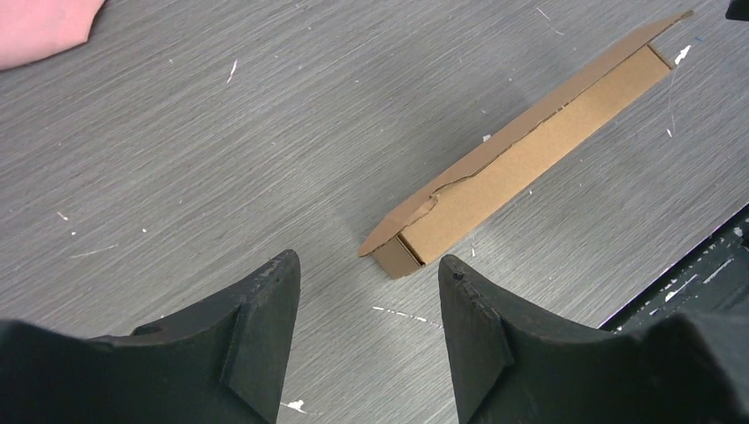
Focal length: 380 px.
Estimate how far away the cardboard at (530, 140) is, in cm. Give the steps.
Real size ≈ 3.5 cm
Endpoints: (514, 119), (551, 166)
Size in the image = sqrt((551 - 514)^2 + (166 - 119)^2) = 60 px
Distance = focal length * real size / size in the image = 380 * 3.5 / 60 = 22.2 cm
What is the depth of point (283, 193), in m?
0.329
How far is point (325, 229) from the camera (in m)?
0.326
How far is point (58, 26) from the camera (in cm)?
32.8
